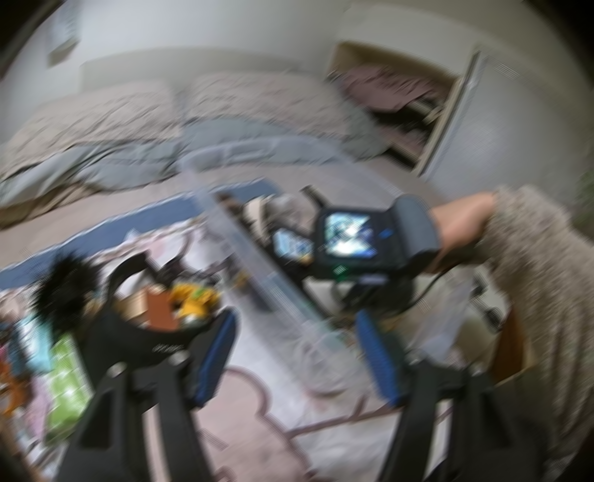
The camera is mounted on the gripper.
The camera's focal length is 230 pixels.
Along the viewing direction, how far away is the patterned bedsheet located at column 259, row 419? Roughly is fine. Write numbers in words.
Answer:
Two hundred thirty-seven millimetres.
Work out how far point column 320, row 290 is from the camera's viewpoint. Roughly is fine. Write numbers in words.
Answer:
Three hundred twenty-eight millimetres.
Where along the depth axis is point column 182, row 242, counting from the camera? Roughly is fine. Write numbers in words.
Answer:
Three hundred ninety-three millimetres.
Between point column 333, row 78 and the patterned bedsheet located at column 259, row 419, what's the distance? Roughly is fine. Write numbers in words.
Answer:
One thousand six hundred fifteen millimetres.
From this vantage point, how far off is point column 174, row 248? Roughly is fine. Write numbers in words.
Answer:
Three hundred eighty millimetres.
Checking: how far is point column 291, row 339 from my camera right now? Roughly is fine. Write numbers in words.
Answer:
Two hundred eighty-six millimetres.
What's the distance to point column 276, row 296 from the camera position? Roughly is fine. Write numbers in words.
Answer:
One hundred fifty-seven millimetres.
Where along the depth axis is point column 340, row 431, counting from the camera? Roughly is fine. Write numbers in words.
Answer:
Two hundred forty millimetres.
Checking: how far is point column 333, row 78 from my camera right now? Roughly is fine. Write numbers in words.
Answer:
One thousand one hundred nine millimetres.
